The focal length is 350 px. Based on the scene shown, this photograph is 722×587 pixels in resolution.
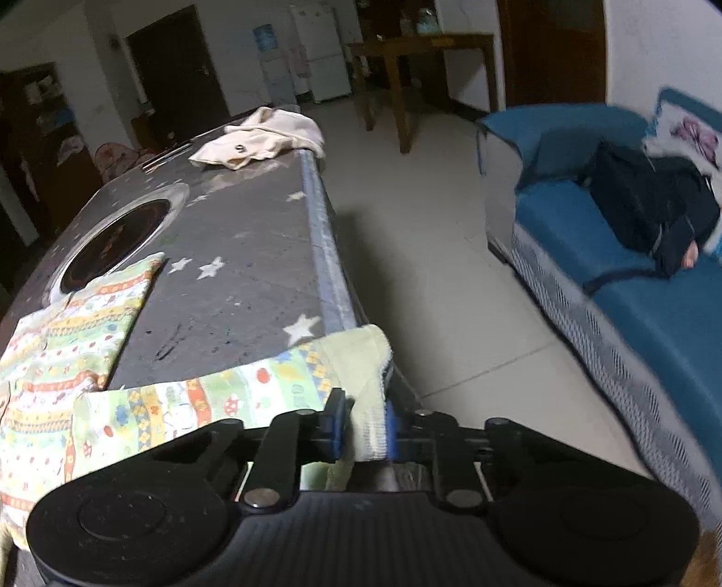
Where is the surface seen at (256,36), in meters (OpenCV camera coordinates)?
(-1.339, -3.340, 3.391)

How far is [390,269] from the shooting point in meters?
1.29

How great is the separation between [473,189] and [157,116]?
13.574 feet

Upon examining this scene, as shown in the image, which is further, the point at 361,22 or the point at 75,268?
the point at 361,22

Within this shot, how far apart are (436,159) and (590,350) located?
1.57 m

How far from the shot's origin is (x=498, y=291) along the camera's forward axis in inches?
43.24

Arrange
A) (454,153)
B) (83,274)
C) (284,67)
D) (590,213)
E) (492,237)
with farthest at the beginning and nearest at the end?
1. (284,67)
2. (454,153)
3. (492,237)
4. (590,213)
5. (83,274)

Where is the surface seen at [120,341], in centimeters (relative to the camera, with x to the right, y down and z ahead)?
(-21.1, 3.9, 24.7)

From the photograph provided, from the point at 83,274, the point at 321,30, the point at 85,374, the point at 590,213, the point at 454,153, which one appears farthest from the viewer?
the point at 321,30

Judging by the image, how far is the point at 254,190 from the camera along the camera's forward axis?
41.8 centimetres

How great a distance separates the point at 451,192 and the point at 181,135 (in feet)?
13.20

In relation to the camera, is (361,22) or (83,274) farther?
(361,22)

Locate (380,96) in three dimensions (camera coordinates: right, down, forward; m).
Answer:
(0.212, -2.165, 3.352)

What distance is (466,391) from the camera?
86.3 centimetres

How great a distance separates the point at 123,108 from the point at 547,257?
4.41m

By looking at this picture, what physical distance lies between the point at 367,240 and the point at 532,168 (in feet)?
2.54

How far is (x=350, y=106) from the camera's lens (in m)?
3.40

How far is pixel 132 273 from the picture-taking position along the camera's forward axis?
32.1 centimetres

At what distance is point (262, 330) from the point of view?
0.755 feet

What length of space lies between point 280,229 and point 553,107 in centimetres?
105.2

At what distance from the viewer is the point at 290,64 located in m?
3.69

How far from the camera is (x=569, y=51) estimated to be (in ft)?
4.07

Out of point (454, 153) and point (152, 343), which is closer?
point (152, 343)
